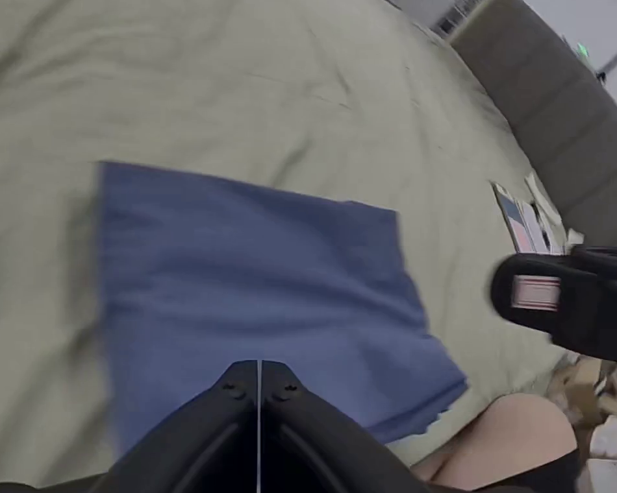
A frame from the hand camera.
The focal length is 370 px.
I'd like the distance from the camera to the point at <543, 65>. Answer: 38.5in
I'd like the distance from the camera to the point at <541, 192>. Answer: 36.1in
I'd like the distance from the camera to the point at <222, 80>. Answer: 12.1in
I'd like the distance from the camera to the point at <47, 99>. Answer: 7.5in
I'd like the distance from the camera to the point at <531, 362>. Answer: 17.1in
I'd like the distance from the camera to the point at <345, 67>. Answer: 19.4in
